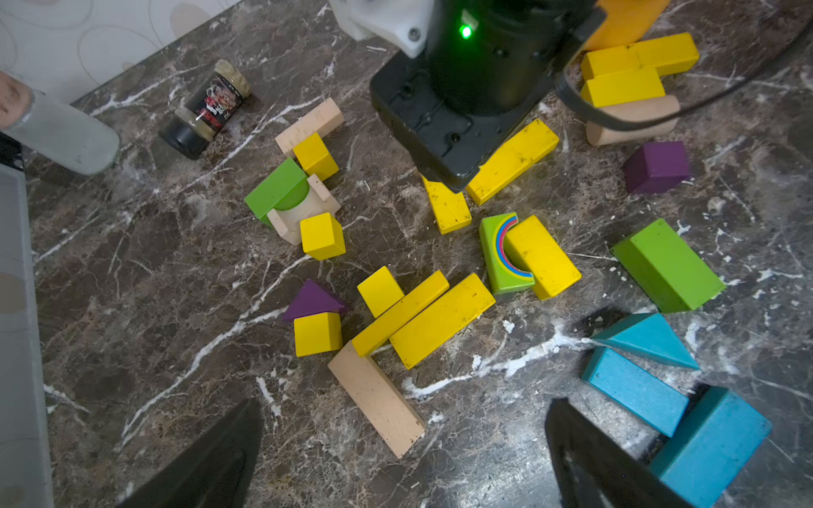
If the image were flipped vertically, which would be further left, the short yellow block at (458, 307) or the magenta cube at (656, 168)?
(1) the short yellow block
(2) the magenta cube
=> (1) the short yellow block
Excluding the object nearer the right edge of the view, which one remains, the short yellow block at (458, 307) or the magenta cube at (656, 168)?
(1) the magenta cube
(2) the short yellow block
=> (2) the short yellow block
